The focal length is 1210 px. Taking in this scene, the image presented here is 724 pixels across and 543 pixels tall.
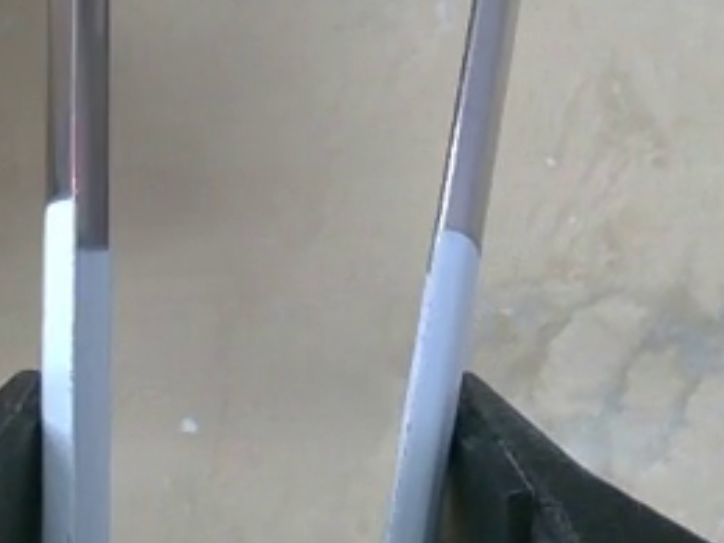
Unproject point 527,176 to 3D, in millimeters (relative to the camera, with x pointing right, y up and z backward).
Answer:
(51, 30, -386)

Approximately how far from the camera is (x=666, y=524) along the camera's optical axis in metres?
0.099

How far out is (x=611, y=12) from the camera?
1.262 feet

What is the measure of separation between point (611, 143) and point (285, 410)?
0.438ft

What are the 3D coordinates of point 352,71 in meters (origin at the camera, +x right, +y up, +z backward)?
(-0.004, 0.065, -0.394)

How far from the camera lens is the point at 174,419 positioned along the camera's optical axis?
396 millimetres

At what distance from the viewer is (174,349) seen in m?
0.397

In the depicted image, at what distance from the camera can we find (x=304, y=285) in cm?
39.3

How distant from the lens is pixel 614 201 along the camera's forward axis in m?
0.382

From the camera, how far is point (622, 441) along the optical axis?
14.92 inches

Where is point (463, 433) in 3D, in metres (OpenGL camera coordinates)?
(0.010, -0.016, -0.124)

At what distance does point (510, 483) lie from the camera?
0.106m

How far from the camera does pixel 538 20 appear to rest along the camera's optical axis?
0.387 metres
